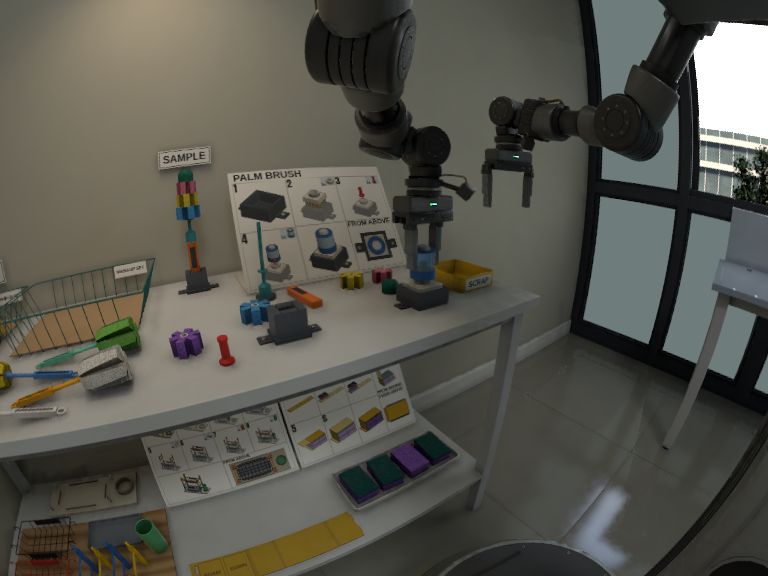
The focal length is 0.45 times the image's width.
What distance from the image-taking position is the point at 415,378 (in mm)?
1400

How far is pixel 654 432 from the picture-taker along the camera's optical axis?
1125mm

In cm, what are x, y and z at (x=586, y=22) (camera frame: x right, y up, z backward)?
(129.7, 170.0, -144.9)

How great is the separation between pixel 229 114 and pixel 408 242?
606 millimetres

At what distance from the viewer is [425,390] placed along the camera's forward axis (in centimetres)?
145.7

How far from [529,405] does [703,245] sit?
4.410 feet

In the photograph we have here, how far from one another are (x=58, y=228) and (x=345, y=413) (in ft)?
3.228

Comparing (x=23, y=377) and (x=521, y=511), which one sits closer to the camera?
(x=23, y=377)

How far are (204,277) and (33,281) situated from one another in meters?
0.524

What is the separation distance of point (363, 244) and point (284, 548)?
0.792 metres

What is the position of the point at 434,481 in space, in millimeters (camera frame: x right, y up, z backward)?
(143, -550, -859)

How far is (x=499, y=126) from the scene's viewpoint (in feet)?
2.213

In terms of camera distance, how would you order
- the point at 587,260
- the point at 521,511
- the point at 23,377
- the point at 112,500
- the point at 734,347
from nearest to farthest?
the point at 23,377 → the point at 112,500 → the point at 521,511 → the point at 734,347 → the point at 587,260

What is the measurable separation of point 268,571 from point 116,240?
0.884 metres

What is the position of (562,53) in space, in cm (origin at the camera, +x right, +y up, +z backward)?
(100.4, 131.9, -142.5)

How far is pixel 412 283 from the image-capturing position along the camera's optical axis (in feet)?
2.097

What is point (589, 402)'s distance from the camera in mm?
1415

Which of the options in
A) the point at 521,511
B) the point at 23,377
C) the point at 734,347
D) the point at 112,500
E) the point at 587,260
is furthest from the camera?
the point at 587,260

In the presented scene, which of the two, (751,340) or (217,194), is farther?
(751,340)

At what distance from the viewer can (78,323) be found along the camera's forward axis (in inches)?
20.28

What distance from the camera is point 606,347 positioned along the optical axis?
75.09 inches

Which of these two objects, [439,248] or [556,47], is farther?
[556,47]

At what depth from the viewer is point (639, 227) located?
163.3cm
